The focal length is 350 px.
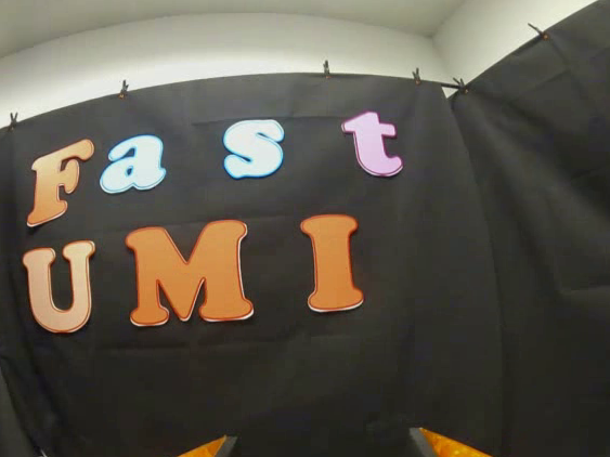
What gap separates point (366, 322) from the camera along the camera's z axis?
103.6cm

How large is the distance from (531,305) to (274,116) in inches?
46.97

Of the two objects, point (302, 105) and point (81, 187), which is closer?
point (81, 187)

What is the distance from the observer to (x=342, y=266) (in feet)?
3.580

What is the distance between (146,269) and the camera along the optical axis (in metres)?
0.999

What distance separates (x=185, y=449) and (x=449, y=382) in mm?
895

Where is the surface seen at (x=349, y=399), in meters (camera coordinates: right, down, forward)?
(0.132, 0.582, 0.942)

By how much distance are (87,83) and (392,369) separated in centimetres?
204.6

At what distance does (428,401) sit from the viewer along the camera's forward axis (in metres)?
0.953

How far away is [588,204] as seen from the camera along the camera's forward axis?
0.867 meters

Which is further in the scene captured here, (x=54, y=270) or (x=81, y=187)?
(x=81, y=187)

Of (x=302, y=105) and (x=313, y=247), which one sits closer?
(x=313, y=247)

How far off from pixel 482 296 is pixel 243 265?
31.68 inches

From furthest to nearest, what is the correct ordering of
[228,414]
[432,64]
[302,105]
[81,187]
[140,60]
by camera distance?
1. [432,64]
2. [140,60]
3. [302,105]
4. [81,187]
5. [228,414]

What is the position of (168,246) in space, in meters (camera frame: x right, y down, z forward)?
(-0.417, 0.049, 1.032)

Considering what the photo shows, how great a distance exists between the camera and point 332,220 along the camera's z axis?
1144 millimetres

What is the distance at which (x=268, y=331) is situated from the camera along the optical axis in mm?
988

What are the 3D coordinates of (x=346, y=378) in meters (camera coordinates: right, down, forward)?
(0.122, 0.509, 0.963)

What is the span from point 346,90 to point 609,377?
1.544 metres

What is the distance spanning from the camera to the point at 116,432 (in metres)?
0.847

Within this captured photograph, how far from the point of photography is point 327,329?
1.014 metres

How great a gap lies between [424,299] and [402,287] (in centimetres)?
8.7

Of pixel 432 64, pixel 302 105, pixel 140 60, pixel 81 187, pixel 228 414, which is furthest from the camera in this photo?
pixel 432 64
